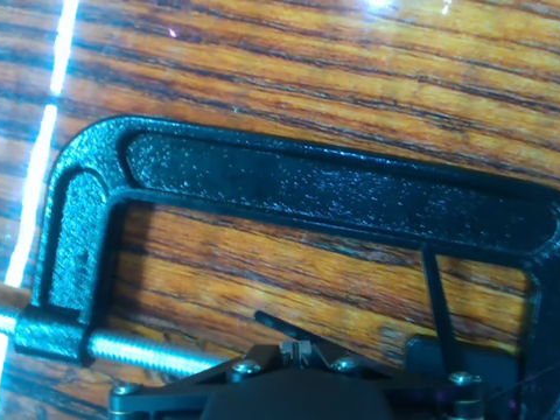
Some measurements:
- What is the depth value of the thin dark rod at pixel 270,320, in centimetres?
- Measured from the camera, the thin dark rod at pixel 270,320 is 29.1 cm away.
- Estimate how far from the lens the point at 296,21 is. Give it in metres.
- The distance from the camera to the point at 296,21 is 0.282 m.
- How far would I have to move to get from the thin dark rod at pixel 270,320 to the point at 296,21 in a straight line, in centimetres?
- Measured point to point, the thin dark rod at pixel 270,320 and the point at 296,21 are 16.2 cm apart.
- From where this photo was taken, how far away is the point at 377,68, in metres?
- Seen from the camera, the point at 377,68 lies at a depth of 0.278 m.
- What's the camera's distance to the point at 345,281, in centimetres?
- The point at 345,281 lies at roughly 28.6 cm from the camera.
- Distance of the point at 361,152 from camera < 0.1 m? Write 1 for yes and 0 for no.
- 0
